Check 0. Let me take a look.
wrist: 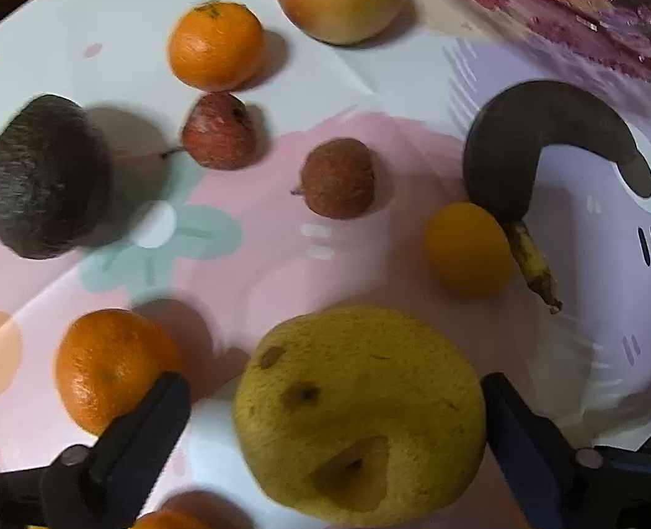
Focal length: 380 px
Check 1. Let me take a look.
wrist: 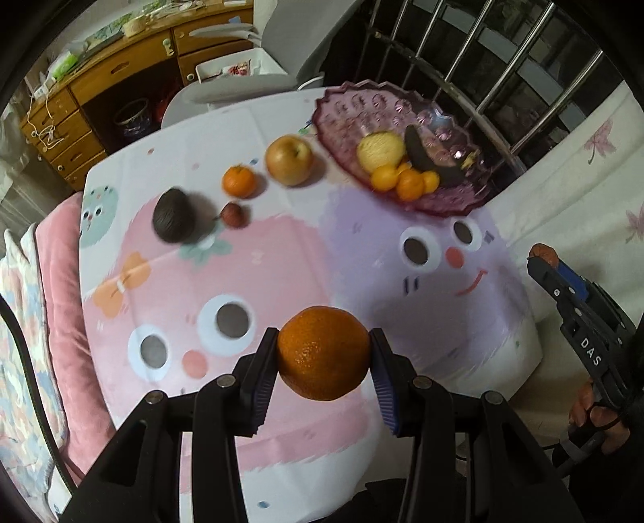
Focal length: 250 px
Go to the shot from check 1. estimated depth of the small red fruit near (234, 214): 27cm
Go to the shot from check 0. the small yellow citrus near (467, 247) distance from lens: 13cm
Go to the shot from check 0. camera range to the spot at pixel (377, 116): 17cm
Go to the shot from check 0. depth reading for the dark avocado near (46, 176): 10cm
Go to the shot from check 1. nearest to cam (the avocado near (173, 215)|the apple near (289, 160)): the avocado
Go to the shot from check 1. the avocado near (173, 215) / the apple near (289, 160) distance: 15cm
